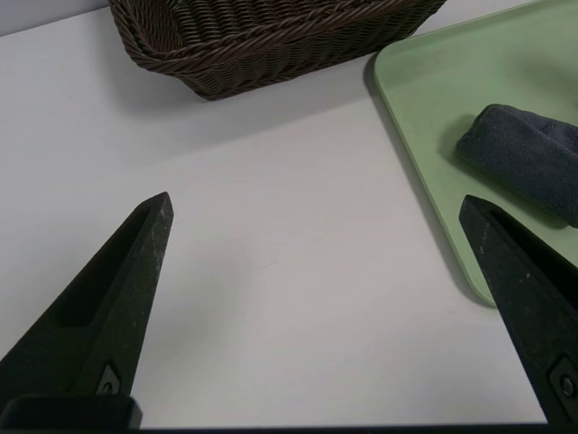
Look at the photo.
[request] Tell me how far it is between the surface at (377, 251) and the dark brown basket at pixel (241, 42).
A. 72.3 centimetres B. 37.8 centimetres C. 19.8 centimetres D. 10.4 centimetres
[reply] C.
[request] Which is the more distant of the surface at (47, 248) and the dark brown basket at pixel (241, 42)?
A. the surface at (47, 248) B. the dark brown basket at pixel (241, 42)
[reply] A.
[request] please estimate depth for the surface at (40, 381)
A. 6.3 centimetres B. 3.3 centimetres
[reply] A.
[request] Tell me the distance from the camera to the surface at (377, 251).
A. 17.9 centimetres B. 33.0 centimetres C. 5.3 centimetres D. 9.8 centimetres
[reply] B.
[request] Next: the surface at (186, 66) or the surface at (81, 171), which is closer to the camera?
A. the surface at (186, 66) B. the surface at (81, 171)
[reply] A.
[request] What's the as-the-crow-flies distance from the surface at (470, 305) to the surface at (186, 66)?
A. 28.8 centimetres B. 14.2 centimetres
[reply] A.
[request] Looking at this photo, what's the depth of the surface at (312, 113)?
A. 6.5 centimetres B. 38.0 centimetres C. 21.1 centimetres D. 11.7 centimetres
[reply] B.
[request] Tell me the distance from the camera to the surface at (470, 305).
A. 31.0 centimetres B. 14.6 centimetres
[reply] A.
